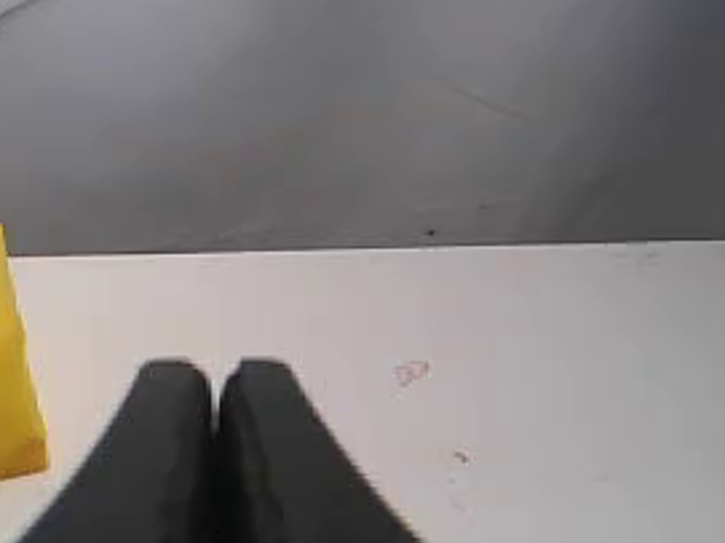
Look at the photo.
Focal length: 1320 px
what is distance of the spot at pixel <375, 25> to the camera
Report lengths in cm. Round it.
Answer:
94 cm
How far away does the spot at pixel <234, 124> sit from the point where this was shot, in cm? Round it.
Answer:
98 cm
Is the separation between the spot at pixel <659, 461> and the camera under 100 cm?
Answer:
yes
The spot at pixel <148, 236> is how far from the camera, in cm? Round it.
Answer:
103 cm
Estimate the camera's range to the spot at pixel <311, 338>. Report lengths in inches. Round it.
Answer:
25 in
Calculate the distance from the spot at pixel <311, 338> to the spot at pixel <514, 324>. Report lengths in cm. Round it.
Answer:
10 cm
